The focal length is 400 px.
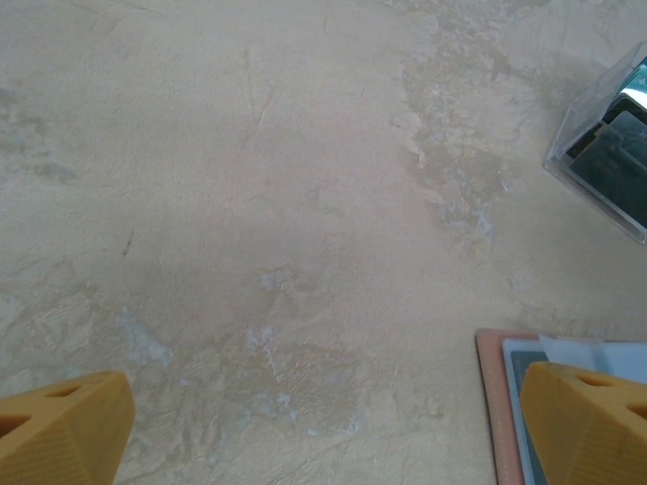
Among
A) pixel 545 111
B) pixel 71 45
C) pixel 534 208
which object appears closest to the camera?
pixel 71 45

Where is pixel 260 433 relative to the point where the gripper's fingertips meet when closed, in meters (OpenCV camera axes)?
(-0.028, 0.055, 0.087)

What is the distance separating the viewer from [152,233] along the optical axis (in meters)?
0.20

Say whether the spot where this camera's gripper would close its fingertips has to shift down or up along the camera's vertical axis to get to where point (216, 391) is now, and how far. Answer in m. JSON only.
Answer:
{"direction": "down", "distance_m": 0.036}

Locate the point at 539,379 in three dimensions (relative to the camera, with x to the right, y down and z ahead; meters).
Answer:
(0.049, 0.031, 0.087)

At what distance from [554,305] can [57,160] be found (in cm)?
31.4

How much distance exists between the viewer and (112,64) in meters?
0.23

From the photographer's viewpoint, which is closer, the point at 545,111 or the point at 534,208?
the point at 534,208

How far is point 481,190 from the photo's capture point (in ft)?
0.94

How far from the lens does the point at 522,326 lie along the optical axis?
250mm

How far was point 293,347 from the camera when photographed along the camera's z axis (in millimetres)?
202

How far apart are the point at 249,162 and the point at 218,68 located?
0.07 metres

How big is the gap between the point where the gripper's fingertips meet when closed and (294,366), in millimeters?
109

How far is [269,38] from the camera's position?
0.28 m

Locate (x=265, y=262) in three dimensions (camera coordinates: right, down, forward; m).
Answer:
(-0.029, 0.012, 0.215)

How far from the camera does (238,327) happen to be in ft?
0.65

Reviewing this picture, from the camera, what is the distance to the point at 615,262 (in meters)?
0.30

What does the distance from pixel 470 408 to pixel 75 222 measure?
230 millimetres

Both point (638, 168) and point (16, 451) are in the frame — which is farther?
point (638, 168)

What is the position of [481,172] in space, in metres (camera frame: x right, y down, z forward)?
(0.121, -0.051, 0.293)

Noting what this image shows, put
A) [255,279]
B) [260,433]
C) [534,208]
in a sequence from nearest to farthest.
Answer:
[260,433]
[255,279]
[534,208]

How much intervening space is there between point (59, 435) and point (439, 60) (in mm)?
355

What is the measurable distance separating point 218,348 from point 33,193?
0.391 ft

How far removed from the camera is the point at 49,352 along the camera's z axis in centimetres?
16.9

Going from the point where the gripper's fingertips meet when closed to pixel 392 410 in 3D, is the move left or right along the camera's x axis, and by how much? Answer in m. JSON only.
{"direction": "right", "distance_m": 0.037}

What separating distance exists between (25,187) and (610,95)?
1.296 ft

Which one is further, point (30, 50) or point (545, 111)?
point (545, 111)
